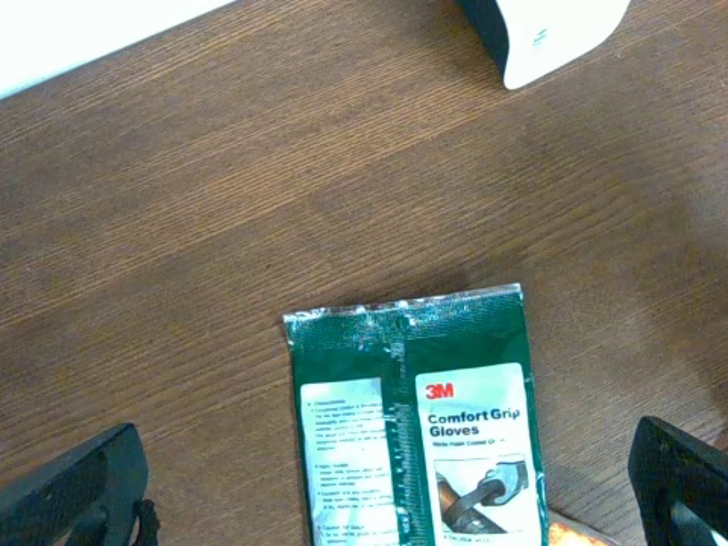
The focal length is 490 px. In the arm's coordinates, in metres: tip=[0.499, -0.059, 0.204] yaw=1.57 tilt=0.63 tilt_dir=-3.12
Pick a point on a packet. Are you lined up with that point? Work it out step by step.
Packet: at (411, 369)
Where the gripper would land, going straight down: (395, 389)
Error right in the picture ≈ 0.010 m
Error up in the picture ≈ 0.012 m
Picture right, in the arm's axes = (cos(yaw), sin(yaw)) = (cos(1.57), sin(1.57)) = (0.001, 1.000)
Picture up, in the arm's axes = (-sin(yaw), cos(yaw)) = (-1.000, 0.001)
Move = error right × picture right + error up × picture up = 0.010 × (0.001, 1.000) + 0.012 × (-1.000, 0.001) = (-0.012, 0.010) m
New position = tip + move = (0.499, -0.059) + (-0.012, 0.010) = (0.487, -0.049) m
Distance to move = √((-0.012)² + 0.010²) = 0.016 m
Lined up (within 0.02 m)? 0.016 < 0.02, so yes
